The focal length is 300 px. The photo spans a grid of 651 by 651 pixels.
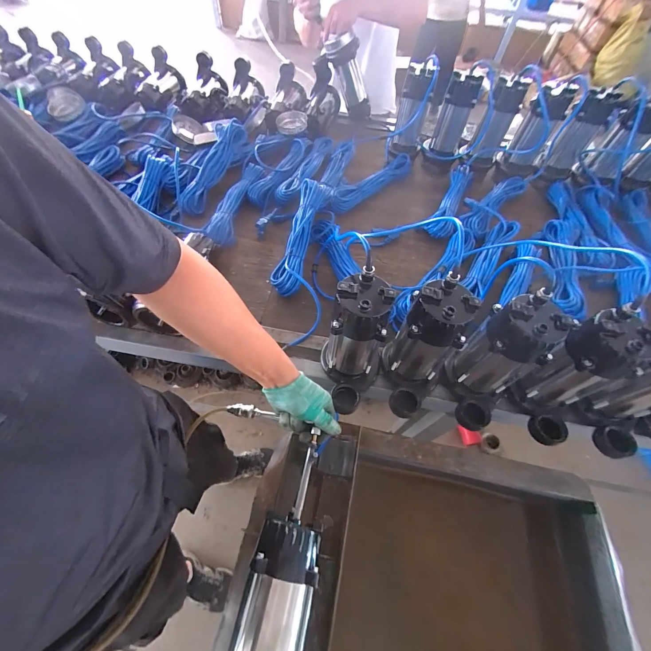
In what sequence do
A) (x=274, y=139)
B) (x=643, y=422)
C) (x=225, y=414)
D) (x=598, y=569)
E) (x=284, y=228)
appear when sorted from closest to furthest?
(x=598, y=569) < (x=643, y=422) < (x=284, y=228) < (x=274, y=139) < (x=225, y=414)

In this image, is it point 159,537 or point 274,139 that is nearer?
point 159,537

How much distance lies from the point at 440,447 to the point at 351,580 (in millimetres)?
339

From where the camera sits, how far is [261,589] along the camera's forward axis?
370 mm

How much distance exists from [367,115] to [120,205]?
3.827 ft

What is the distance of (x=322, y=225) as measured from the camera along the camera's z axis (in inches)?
31.56

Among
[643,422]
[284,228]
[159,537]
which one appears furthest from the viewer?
[284,228]

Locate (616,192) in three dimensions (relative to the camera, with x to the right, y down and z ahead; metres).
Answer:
(0.927, -0.424, 0.950)

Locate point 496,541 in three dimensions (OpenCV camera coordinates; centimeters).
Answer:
(34.9, 44.2, 61.1)

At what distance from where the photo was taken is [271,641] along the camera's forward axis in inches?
13.64

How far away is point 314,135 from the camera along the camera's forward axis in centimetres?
104.6

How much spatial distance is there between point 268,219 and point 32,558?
0.77 meters

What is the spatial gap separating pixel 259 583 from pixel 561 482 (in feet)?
1.76

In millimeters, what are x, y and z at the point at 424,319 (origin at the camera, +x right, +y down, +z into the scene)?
(157, -9, 473)

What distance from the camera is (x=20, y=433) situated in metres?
0.18

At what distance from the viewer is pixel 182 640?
0.99m

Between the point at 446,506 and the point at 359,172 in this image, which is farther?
the point at 359,172

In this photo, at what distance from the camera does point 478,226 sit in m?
0.85

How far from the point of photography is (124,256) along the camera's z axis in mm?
292

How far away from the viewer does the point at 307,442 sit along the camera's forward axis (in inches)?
18.78

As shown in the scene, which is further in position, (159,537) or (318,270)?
(318,270)

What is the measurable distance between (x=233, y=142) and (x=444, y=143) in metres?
0.68

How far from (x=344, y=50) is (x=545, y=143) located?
70.2 cm
